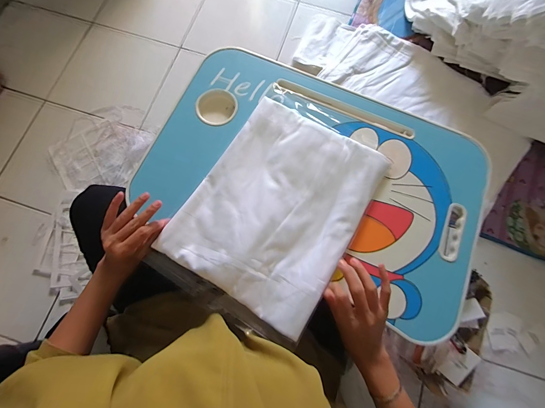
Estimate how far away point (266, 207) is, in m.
0.44
